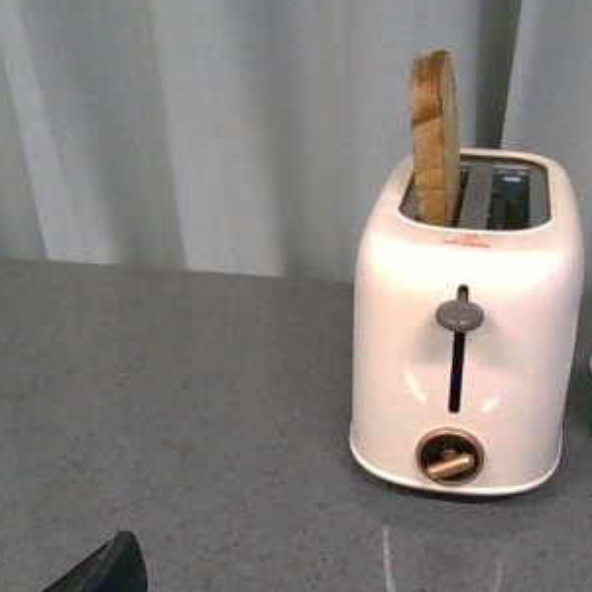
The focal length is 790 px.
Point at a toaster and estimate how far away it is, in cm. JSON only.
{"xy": [467, 305], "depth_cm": 38.7}
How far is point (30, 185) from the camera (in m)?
0.761
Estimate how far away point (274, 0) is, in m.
0.648
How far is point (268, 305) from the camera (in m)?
0.721
